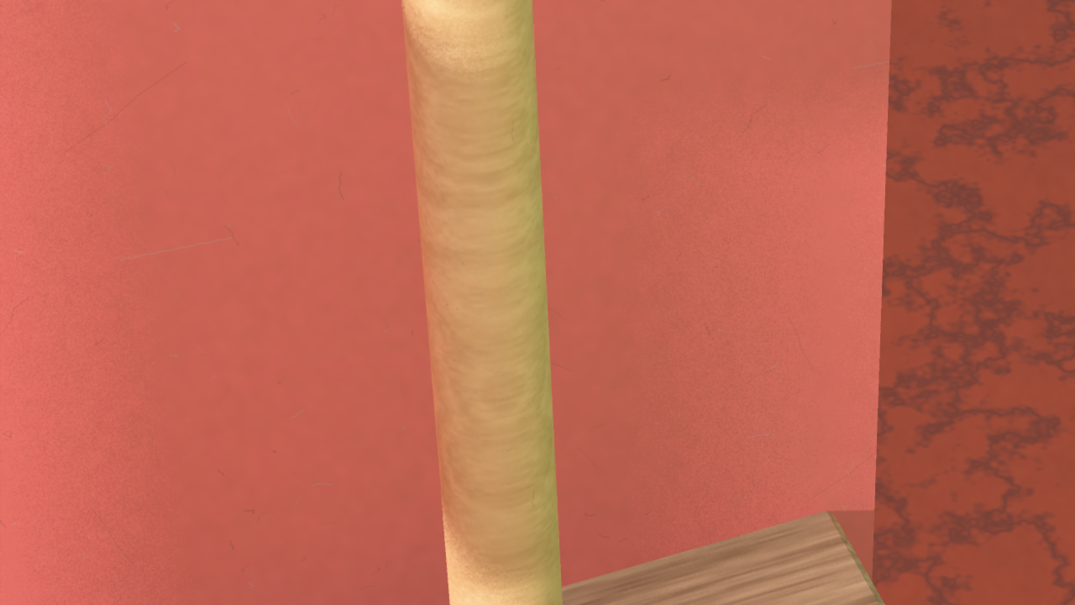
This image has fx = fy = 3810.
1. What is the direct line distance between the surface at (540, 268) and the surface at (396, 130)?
~132 mm
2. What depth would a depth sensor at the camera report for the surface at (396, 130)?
I'd say 746 mm.
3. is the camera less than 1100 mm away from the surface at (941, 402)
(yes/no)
No
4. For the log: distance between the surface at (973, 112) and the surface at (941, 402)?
Somewhere around 244 mm.
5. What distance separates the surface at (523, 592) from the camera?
About 666 mm.
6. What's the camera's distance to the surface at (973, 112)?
2256 mm or so.
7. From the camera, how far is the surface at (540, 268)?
Estimated at 620 mm.
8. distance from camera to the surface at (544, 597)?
Somewhere near 670 mm.
